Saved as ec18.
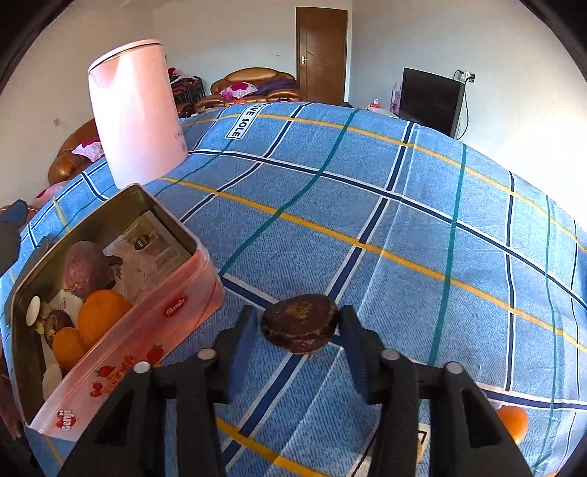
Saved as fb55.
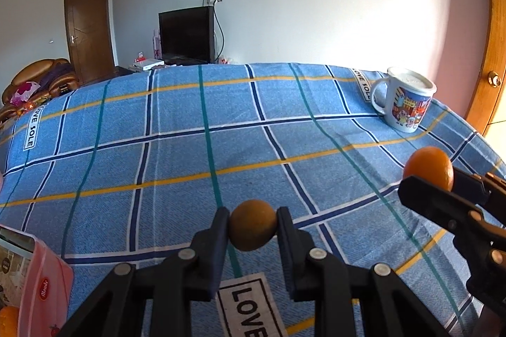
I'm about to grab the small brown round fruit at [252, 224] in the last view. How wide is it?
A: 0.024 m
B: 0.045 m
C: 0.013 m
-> A
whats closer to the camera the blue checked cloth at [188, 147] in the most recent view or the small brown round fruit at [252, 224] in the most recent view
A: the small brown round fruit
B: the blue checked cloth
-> A
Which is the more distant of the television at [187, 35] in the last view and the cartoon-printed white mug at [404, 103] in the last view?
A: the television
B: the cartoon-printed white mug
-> A
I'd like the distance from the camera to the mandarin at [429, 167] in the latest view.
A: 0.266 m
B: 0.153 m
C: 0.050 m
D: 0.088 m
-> D
